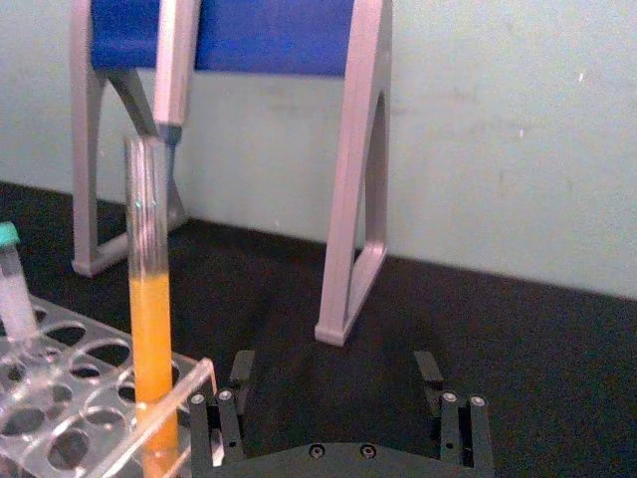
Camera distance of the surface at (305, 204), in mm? 488
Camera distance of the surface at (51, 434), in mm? 170
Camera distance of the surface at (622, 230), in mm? 372
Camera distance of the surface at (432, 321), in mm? 353
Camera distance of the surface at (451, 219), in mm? 429
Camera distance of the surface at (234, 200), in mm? 523
